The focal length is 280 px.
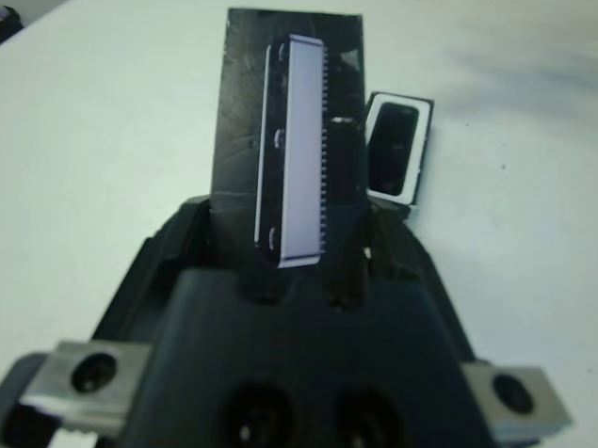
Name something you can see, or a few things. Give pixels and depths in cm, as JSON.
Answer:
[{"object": "lid", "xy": [293, 149], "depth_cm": 10.4}, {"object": "box", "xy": [424, 149], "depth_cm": 21.3}]

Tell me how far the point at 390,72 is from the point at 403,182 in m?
0.162

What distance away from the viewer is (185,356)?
0.144ft

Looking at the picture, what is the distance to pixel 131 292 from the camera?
6.7 centimetres

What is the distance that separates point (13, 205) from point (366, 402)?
0.317m

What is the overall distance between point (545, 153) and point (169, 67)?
1.258 ft

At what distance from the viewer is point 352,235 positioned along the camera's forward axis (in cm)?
9.8

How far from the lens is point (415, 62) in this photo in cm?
29.8

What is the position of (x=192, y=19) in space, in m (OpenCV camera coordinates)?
(-0.151, -0.291, 0.386)

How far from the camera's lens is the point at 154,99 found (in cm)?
29.3

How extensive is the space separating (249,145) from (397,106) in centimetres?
17.9

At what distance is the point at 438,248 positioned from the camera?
182 millimetres

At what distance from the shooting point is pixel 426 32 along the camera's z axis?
331 mm

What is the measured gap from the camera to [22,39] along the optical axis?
400 mm

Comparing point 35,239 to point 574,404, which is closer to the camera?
point 574,404

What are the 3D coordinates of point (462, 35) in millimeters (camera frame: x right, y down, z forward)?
(187, -216, 322)

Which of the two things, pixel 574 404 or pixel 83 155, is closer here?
pixel 574 404

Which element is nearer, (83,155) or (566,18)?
(83,155)
